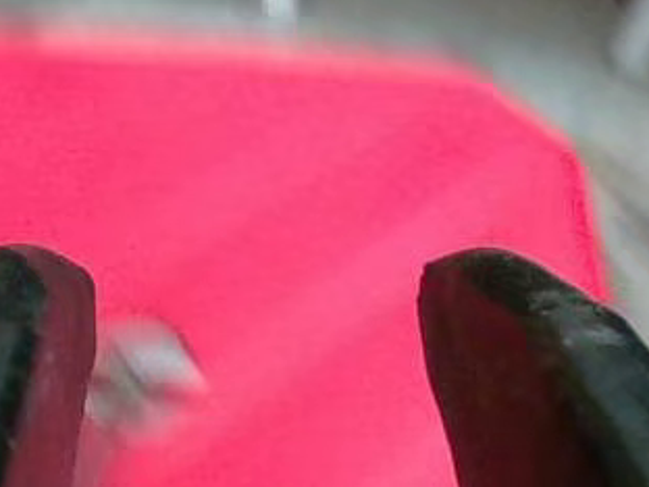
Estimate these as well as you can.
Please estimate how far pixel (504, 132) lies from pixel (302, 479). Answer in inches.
5.7
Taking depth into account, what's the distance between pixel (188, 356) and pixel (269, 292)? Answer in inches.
1.3
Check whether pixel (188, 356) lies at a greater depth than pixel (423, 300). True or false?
true
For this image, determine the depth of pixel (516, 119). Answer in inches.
11.8
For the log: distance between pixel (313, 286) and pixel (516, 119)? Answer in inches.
4.0
